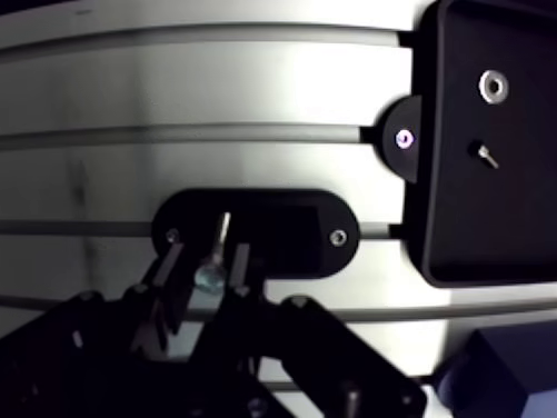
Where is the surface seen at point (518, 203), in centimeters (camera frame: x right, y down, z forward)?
(13.4, -0.4, 21.1)

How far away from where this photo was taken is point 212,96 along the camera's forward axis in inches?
7.86

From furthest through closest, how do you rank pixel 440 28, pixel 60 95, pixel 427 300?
pixel 427 300
pixel 60 95
pixel 440 28

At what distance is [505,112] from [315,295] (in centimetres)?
14.3

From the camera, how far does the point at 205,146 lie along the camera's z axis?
0.206 m

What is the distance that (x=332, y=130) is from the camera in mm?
213

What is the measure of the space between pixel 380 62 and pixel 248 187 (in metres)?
0.090

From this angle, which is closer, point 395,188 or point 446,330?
point 395,188

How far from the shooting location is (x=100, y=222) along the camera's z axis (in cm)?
22.3

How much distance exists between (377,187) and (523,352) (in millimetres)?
128

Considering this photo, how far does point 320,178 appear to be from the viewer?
210mm

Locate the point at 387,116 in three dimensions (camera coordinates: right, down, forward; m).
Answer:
(0.051, -0.044, 0.194)

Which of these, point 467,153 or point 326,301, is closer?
point 467,153

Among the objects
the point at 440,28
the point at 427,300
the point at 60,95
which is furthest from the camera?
the point at 427,300

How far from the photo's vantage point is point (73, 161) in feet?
0.679

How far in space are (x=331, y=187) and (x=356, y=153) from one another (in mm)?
21

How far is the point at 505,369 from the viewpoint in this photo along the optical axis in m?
0.193

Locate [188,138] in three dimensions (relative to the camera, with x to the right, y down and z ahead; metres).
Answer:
(-0.046, -0.036, 0.212)

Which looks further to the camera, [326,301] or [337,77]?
[326,301]

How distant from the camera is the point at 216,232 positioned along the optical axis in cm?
19.3

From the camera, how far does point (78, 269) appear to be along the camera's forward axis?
22.2cm

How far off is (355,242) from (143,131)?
0.399 ft

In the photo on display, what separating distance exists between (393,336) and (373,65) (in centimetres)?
15.0
